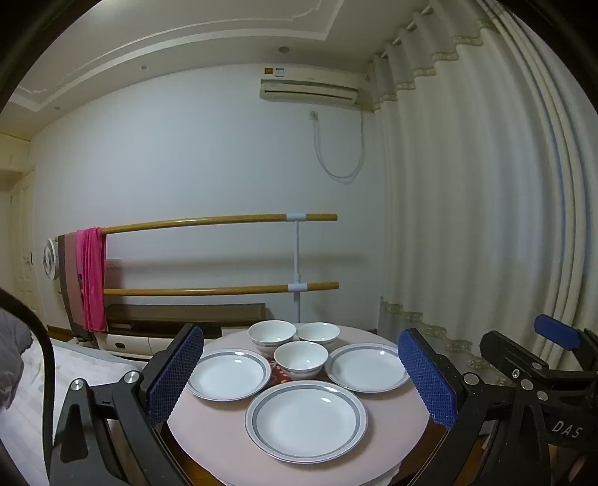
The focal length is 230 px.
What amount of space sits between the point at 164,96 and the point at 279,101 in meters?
1.162

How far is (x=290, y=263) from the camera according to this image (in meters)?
2.164

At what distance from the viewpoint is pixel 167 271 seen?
1950mm

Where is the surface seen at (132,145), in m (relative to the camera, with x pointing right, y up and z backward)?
(-1.597, 1.106, -1.631)

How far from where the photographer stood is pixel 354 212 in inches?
86.90

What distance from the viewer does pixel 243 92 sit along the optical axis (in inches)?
70.25

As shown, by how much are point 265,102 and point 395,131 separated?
4.017 ft

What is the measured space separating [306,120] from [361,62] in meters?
1.068

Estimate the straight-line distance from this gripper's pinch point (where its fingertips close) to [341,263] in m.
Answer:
2.180

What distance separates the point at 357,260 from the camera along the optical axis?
2.300m

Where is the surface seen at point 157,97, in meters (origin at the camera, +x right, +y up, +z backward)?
(-1.403, 1.615, -1.584)

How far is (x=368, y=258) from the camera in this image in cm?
232.1

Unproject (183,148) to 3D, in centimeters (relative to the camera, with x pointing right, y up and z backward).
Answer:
(-106.0, 103.2, -177.8)

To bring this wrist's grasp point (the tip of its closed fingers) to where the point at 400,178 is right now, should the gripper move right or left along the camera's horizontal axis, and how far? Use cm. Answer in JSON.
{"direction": "right", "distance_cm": 85.7}

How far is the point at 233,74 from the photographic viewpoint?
1.713m

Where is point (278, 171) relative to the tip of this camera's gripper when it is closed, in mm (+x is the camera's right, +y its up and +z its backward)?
(-199, 848, -1869)

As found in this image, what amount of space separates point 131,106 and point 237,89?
1118mm

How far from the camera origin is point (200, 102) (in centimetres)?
171.8

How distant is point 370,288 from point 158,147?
252.5cm

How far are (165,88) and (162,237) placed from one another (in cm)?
153.0

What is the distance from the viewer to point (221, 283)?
2.063 metres
